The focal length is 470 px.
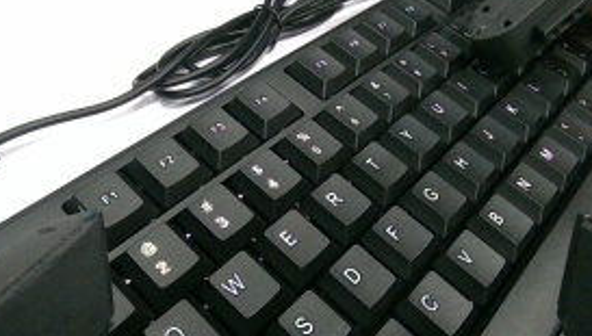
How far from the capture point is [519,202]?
0.478ft

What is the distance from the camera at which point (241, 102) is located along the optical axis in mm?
151

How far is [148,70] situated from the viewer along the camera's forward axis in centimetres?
18.3

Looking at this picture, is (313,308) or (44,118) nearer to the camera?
(313,308)

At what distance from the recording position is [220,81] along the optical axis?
177mm

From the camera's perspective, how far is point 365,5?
0.234 meters

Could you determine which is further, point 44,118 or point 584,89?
point 584,89

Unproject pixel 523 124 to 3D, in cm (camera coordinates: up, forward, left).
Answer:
(1.5, 16.8, -8.1)

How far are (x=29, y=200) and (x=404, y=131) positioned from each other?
12.0cm

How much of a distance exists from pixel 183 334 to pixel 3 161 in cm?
9.1

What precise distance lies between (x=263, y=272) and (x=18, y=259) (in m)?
0.061

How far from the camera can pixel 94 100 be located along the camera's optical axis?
6.76 inches

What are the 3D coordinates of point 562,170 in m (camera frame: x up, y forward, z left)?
(-0.001, 0.158, -0.089)

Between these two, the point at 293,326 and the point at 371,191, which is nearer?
the point at 293,326

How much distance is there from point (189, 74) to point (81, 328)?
113mm

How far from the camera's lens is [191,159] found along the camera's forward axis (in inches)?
5.27

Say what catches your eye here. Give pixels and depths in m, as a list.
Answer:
- keys (397, 174): 0.143 m

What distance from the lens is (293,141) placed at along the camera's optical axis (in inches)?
5.68
